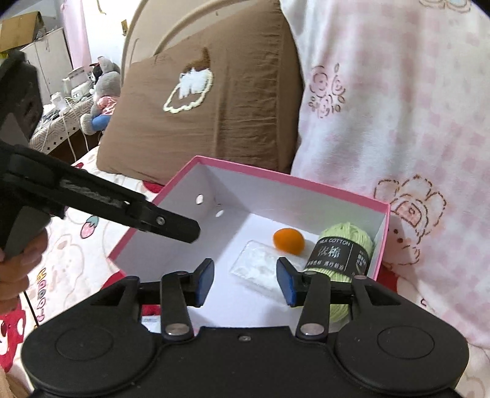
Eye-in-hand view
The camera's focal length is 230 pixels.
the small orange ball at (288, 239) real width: 4 cm
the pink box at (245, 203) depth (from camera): 37 cm
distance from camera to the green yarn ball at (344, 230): 24 cm
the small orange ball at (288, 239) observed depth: 30 cm
